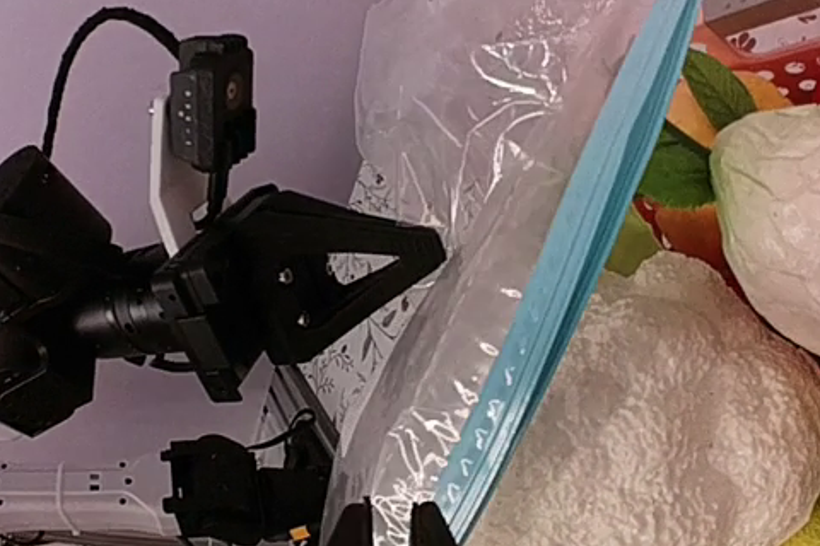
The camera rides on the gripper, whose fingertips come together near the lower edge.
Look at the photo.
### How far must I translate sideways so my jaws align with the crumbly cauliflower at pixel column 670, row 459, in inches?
2.6 right

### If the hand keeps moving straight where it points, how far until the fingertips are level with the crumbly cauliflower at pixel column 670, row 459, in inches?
0.8

